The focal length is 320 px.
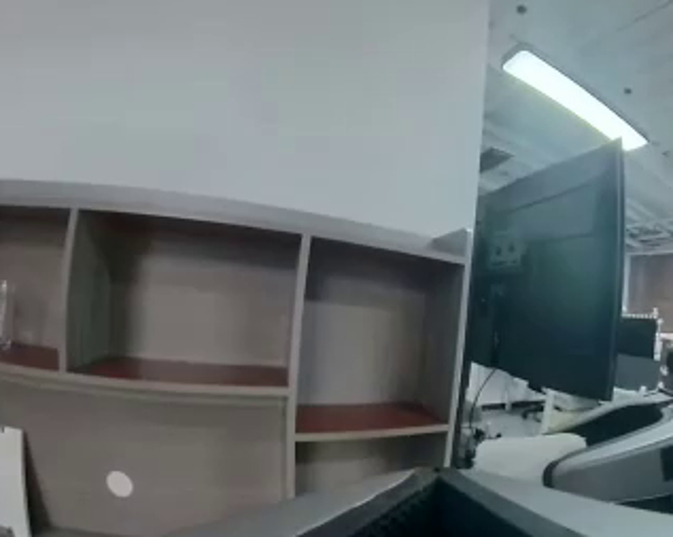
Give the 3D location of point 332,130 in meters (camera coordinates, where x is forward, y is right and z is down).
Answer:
(0.604, -0.016, -0.261)

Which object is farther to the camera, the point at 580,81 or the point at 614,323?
the point at 580,81

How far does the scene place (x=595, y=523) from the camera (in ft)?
0.14

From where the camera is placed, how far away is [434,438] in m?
0.51

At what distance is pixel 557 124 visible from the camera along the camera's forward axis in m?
2.13

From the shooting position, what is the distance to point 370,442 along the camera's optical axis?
571 mm

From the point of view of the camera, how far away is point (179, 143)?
21.89 inches

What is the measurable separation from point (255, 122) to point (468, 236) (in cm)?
42.9

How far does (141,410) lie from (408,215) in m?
0.60

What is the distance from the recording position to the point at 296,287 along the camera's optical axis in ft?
1.45

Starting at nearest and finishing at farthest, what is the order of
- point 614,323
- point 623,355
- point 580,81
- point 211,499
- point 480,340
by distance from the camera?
point 211,499
point 614,323
point 480,340
point 580,81
point 623,355

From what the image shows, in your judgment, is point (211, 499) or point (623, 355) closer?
point (211, 499)

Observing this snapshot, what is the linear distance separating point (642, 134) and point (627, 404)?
2308 millimetres

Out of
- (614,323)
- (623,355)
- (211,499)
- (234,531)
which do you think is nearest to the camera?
(234,531)

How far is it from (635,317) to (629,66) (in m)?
1.77

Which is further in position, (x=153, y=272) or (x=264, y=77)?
(x=264, y=77)

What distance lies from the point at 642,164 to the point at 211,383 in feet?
10.82

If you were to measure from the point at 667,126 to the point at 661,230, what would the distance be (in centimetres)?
217.7

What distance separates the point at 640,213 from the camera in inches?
109.99

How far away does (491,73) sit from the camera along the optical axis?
5.947ft

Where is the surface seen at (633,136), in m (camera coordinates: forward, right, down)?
(1.421, 1.808, -0.931)

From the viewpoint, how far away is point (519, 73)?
138.0 centimetres

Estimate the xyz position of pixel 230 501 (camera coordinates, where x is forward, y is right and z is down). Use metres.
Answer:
(0.517, -0.220, 0.418)
